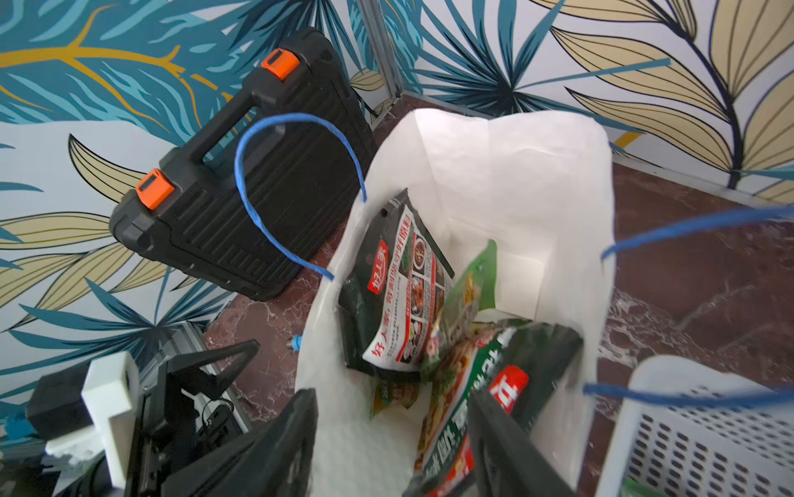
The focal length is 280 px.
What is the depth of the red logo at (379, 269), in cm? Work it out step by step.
Physical size ≈ 4.7 cm
Opposite edges: (374, 292), (386, 244)
Apparent size = √((386 − 374)² + (292 − 244)²) = 49 px
Depth = focal length × physical size ÷ apparent size = 280 × 4.7 ÷ 49 = 26.9 cm
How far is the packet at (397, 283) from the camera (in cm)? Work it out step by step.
Physical size ≈ 18.2 cm
Opposite edges: (366, 373), (420, 218)
Apparent size = √((420 − 366)² + (373 − 218)²) = 164 px
Depth = focal length × physical size ÷ apparent size = 280 × 18.2 ÷ 164 = 31.1 cm
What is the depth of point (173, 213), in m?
0.349
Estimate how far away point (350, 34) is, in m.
0.602
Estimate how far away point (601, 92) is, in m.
0.438
